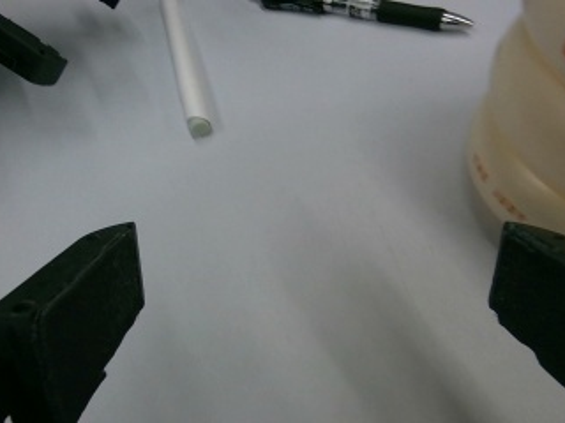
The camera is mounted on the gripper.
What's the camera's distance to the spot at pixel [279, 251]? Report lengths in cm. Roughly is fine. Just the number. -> 17
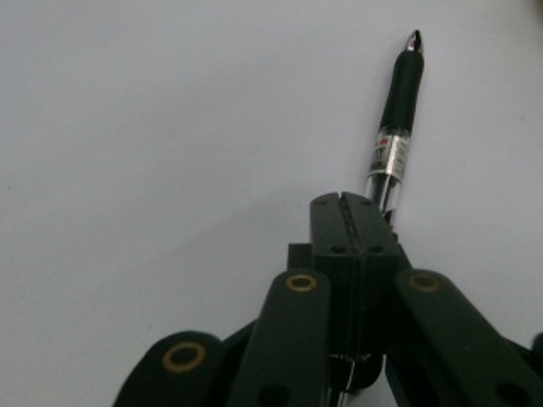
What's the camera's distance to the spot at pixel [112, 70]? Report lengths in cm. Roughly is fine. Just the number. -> 16
